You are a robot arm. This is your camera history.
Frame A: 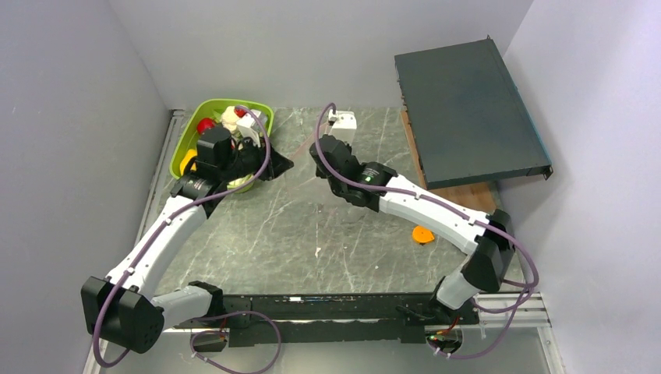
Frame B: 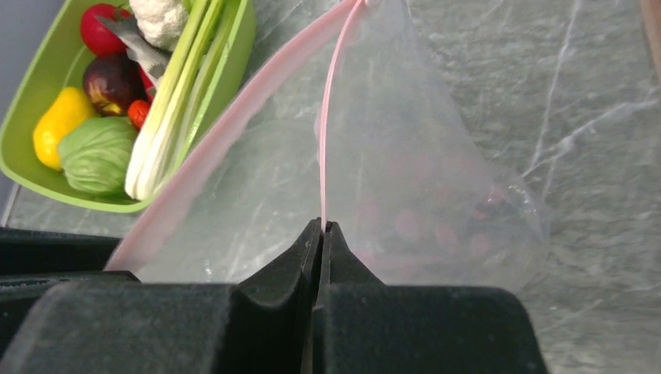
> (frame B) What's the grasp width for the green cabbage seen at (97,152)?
Close to 8.3 cm.
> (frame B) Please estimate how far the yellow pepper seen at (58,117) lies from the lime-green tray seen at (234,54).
Approximately 25.8 cm.
